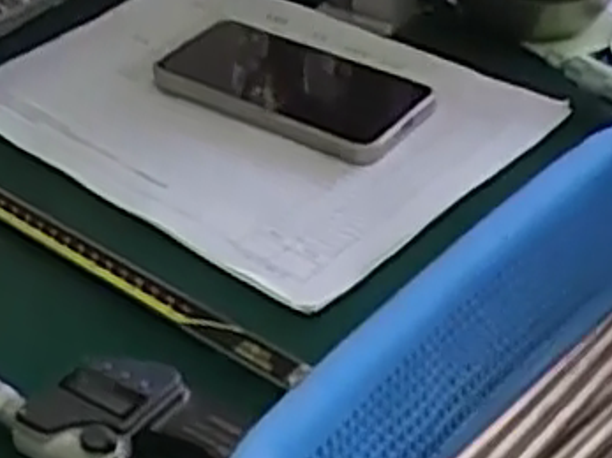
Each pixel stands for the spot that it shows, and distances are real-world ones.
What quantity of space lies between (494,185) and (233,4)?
23.0 cm

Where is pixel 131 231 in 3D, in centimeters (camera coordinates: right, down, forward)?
(-8.4, 0.1, 52.4)

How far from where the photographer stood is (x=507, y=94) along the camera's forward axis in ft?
2.016

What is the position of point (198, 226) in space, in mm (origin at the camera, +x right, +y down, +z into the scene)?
(-52, -1, 523)

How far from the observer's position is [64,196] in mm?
546

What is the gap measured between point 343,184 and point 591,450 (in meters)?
0.201

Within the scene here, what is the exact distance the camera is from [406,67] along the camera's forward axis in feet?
2.027

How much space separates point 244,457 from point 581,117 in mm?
347

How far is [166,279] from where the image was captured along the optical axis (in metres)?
0.494

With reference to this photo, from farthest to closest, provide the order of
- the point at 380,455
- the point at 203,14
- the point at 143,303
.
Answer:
1. the point at 203,14
2. the point at 143,303
3. the point at 380,455

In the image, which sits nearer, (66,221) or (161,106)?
(66,221)

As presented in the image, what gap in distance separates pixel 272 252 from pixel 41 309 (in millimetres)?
110

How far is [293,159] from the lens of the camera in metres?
0.570

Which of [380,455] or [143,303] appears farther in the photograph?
[143,303]

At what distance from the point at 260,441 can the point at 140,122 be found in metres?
0.299

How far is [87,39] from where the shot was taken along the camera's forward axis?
66.2 cm

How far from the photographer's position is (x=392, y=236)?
1.703ft

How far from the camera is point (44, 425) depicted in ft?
1.329

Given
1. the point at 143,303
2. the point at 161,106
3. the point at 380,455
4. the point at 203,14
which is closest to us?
the point at 380,455

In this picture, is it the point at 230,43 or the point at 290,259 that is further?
the point at 230,43

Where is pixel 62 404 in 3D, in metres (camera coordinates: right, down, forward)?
(-0.092, 0.067, 0.411)

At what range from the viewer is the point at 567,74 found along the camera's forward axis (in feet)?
2.000

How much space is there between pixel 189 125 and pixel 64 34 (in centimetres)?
14.3
